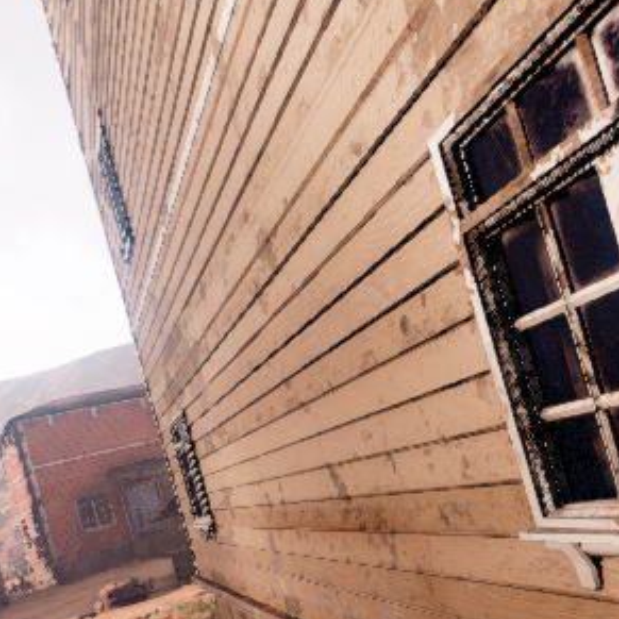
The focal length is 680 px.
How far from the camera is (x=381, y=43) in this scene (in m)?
2.84

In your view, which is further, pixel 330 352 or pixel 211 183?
pixel 211 183

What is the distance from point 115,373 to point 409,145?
8311cm

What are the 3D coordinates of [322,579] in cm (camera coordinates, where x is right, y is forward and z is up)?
(10, 480, -200)

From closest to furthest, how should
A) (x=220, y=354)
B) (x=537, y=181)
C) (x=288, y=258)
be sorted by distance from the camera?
(x=537, y=181) < (x=288, y=258) < (x=220, y=354)

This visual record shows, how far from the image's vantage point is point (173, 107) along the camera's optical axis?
6.08 meters

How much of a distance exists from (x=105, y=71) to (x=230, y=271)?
4.36 metres

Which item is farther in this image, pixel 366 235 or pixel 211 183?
pixel 211 183

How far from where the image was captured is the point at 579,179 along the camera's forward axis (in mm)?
2053

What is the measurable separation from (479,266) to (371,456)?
5.03ft

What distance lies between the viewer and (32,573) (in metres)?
36.3

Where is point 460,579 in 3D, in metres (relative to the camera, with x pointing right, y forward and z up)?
(0.70, 2.94, -1.25)

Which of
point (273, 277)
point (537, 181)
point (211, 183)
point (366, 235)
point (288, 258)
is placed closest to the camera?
point (537, 181)

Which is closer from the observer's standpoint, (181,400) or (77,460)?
(181,400)

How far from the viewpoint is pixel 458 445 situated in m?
2.79

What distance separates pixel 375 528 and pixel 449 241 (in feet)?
6.15

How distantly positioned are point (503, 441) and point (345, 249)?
55.0 inches

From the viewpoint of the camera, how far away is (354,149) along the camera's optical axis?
3.22 m

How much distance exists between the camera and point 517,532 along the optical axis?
8.02 feet

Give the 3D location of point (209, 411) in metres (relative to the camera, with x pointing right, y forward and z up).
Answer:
(-1.03, 7.31, -1.13)

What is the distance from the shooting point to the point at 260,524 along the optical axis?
6181mm

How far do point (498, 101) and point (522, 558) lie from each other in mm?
1652

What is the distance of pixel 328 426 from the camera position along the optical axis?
4.11 metres
